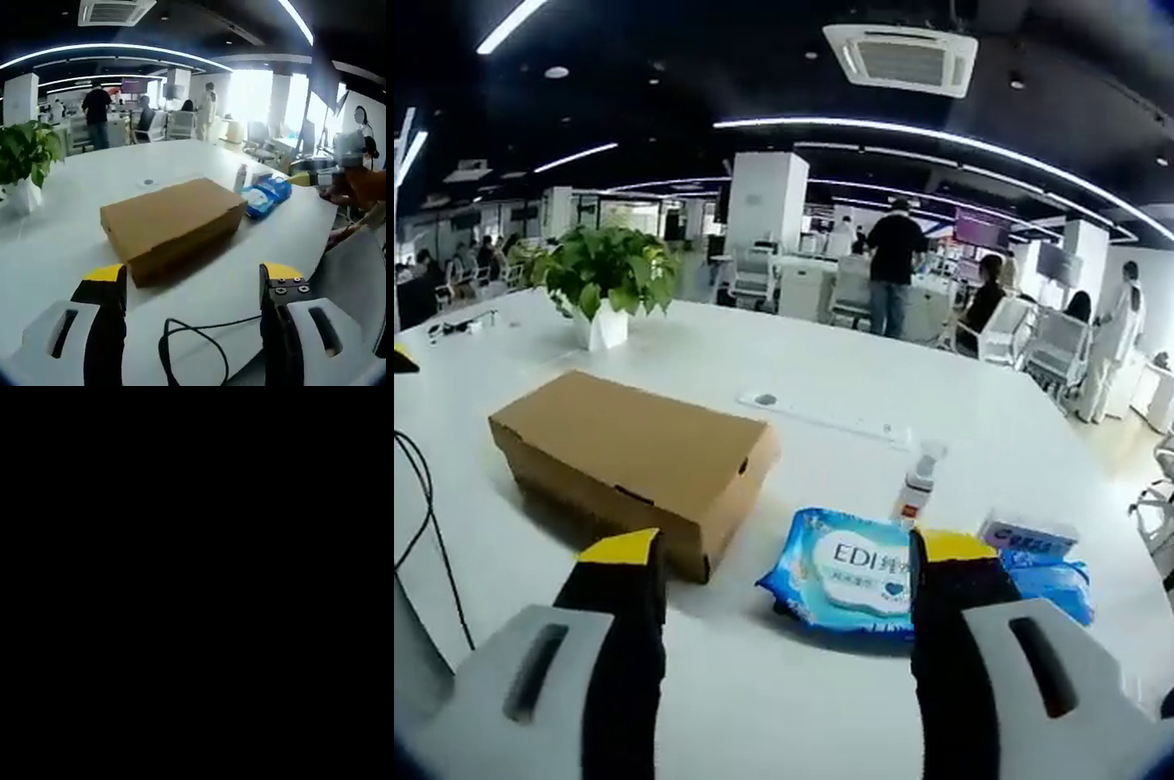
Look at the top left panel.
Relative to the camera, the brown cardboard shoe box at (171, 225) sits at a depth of 0.29 metres.
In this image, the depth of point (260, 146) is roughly 2.83 metres.
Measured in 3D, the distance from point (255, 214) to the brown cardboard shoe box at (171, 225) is 0.27 metres.
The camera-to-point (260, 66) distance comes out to 3.80 metres.
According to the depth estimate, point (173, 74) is 5.31 metres from the camera.
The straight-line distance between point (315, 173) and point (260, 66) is 5.46 metres.
